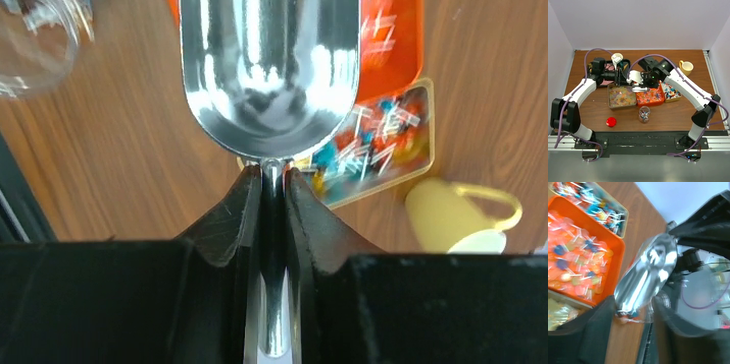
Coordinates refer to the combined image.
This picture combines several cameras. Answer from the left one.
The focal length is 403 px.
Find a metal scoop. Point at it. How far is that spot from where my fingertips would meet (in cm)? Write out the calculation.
Where the fingertips would meet: pixel (274, 174), depth: about 14.9 cm
Metal scoop: pixel (268, 8), depth: about 12.1 cm
Ahead = object depth - fingertip depth = 12.1 - 14.9 = -2.8 cm
Right of the fingertips: about -0.2 cm
Down from the fingertips: about -5.3 cm
Distance = sqrt(ahead^2 + right^2 + down^2) = sqrt((-2.8)^2 + (-0.2)^2 + (-5.3)^2) = 6.0 cm
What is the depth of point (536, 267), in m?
0.033
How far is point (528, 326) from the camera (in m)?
0.030
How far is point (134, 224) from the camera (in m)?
0.438
